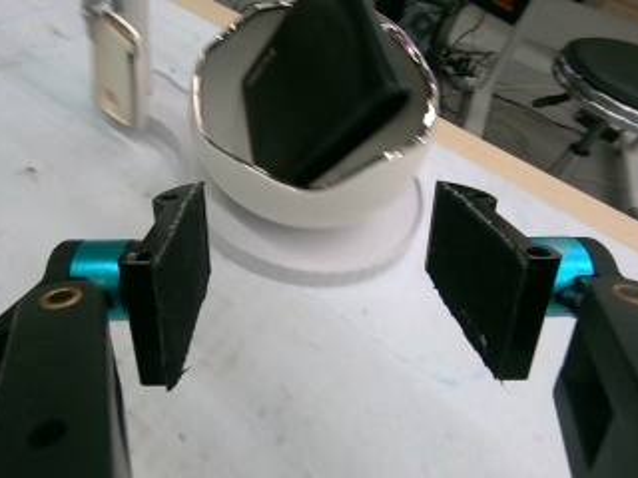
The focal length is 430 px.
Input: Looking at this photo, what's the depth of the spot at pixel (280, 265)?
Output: ~24.6 cm.
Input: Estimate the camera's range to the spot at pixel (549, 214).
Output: ~36.1 cm.
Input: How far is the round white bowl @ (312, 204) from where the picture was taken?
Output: ~21.5 cm.
